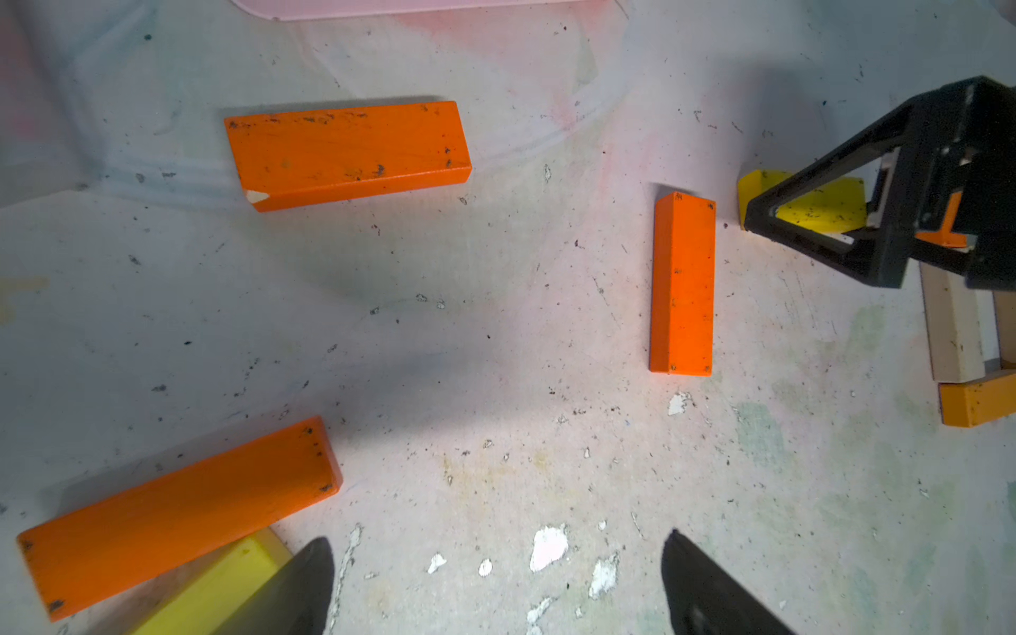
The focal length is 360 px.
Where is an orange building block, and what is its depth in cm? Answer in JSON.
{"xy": [121, 541], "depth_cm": 11.9}
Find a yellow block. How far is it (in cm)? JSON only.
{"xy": [831, 210], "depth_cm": 19.7}
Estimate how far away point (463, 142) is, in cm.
15.3
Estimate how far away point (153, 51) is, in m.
0.13
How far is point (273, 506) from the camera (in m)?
0.13
